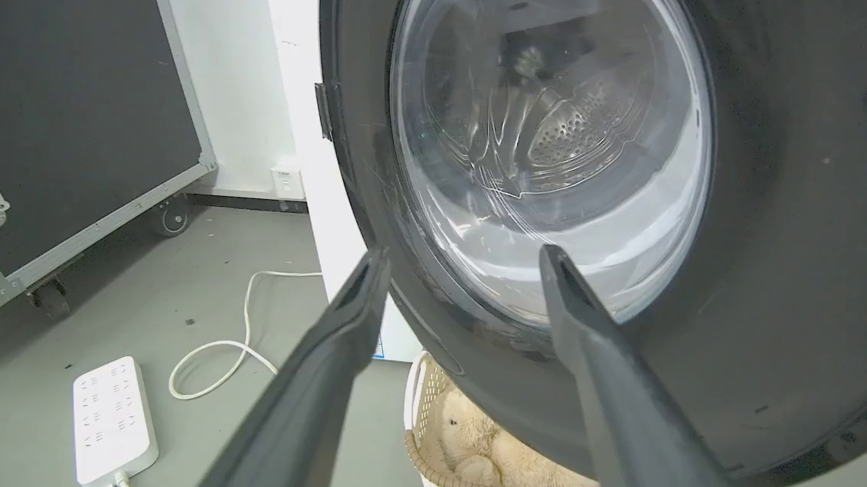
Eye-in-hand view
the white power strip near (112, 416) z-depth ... 56 cm
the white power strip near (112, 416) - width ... 11 cm
